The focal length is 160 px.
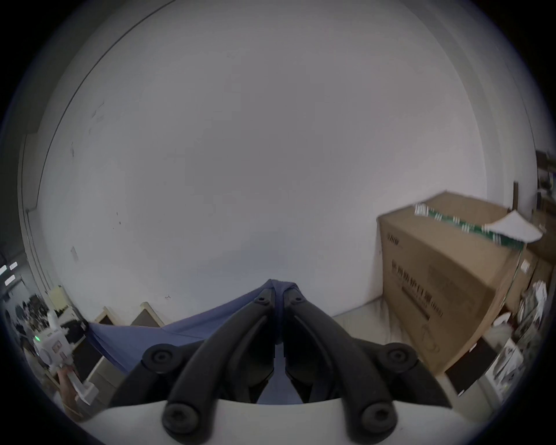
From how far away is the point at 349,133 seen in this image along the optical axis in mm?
579

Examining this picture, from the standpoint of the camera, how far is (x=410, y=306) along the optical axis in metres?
0.486

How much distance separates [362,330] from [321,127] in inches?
37.75

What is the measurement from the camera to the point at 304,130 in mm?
581

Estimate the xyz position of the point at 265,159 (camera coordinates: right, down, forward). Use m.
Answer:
(-0.047, -0.247, 0.613)

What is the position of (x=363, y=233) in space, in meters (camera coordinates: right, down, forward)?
(0.396, 0.049, 0.693)

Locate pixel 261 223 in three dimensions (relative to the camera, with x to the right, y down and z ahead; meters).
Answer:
(-0.066, 0.004, 0.680)

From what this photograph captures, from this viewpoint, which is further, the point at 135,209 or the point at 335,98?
the point at 135,209

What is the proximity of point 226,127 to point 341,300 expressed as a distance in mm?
1007

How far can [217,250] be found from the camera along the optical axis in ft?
2.332

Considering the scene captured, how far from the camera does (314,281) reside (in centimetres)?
75.4

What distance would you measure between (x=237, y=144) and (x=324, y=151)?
0.351 metres

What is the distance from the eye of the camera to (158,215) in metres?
0.666

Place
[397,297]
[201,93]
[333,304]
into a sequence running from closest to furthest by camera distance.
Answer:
[201,93], [397,297], [333,304]

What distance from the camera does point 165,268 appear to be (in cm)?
74.0

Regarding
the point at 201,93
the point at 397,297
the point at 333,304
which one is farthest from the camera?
the point at 333,304

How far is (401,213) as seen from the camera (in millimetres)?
618

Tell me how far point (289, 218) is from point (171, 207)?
542 mm

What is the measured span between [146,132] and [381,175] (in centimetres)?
113.6

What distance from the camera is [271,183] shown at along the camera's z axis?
0.638 m

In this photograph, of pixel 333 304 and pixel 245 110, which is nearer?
pixel 245 110

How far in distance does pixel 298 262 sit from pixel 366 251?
1.101ft
